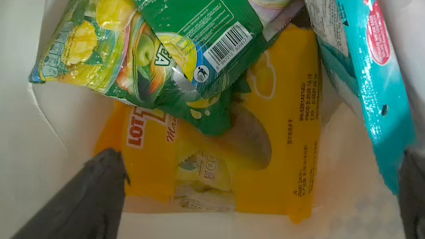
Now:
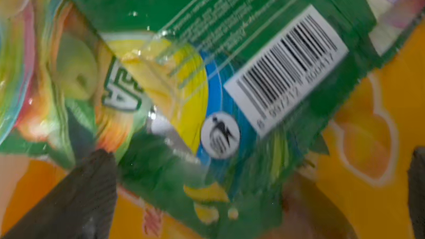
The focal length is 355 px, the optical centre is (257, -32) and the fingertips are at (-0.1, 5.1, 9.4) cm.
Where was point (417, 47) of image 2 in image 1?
[283, 38]
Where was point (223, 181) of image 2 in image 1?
[203, 94]
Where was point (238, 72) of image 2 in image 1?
[209, 48]
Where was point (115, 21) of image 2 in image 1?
[161, 28]
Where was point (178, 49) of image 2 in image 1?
[185, 40]
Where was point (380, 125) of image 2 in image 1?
[269, 71]
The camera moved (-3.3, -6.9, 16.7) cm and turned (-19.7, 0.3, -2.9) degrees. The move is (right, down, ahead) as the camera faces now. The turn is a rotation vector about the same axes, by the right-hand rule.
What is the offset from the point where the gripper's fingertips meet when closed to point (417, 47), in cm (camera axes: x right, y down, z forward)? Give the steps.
Match in image 1: (283, 38)
Lens distortion: small
With the camera's turn undone = (283, 38) rotated by (19.7, -0.3, 2.9) degrees = (280, -84)
Parallax in x = 280 − 417 = -137 px
Pixels from centre = 280 − 257 = 23 px
Depth = (focal length × move right − pixels from centre × move ahead) ÷ parallax = (355 × (-3.3) − 23 × 16.7) ÷ (-137) = (-1171.5 − 384.1) ÷ (-137) = -1555.6 ÷ (-137) = 11.4 cm
Right of the camera = (x − centre x) × depth ÷ focal length = (417 − 257) × 11.4 ÷ 355 = 5.1 cm
Down from the camera = (y − centre y) × depth ÷ focal length = (47 − (-32)) × 11.4 ÷ 355 = 2.5 cm
From the fingertips = (right, down, depth) − fingertips = (5.1, 2.5, 11.4) − (-0.1, 5.1, 9.4) = (5.2, -2.6, 2.0) cm
Between the fingers? no
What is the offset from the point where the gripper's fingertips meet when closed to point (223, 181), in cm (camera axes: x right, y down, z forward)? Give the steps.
Match in image 1: (203, 94)
Lens distortion: small
With the camera's turn undone = (203, 94) rotated by (19.7, -0.3, 2.9) degrees = (201, -36)
Parallax in y = -36 − 181 = -217 px
Pixels from centre = -36 − (-32) = -4 px
Depth = (focal length × move down − pixels from centre × move ahead) ÷ parallax = (355 × (-6.9) − (-4) × 16.7) ÷ (-217) = (-2449.5 − (-66.8)) ÷ (-217) = -2382.7 ÷ (-217) = 11.0 cm
Right of the camera ≈ -1.0 cm
Down from the camera ≈ 6.2 cm
From the fingertips = (right, down, depth) − fingertips = (-1.0, 6.2, 11.0) − (-0.1, 5.1, 9.4) = (-0.9, 1.1, 1.6) cm
Between the fingers? maybe
